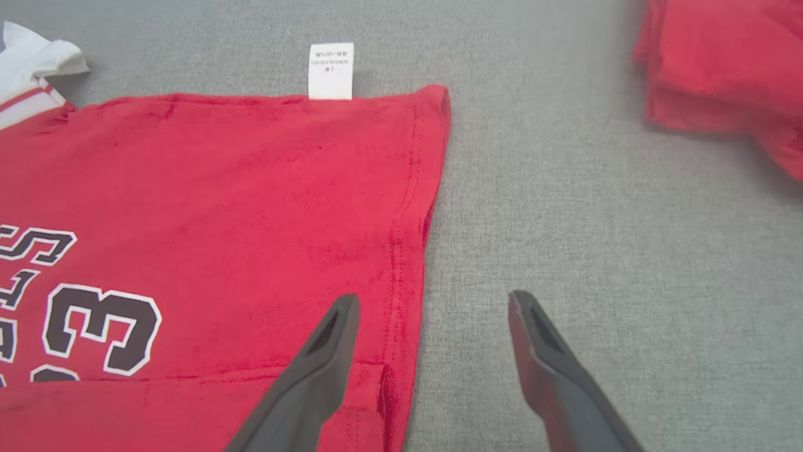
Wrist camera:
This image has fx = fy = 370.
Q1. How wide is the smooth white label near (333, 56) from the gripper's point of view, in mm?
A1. Maybe 26 mm.

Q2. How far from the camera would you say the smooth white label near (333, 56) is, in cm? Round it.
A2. I'd estimate 21 cm.

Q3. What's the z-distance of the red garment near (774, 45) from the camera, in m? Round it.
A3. Approximately 0.16 m.

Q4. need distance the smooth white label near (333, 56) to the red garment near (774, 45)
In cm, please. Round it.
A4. Best guess: 22 cm.

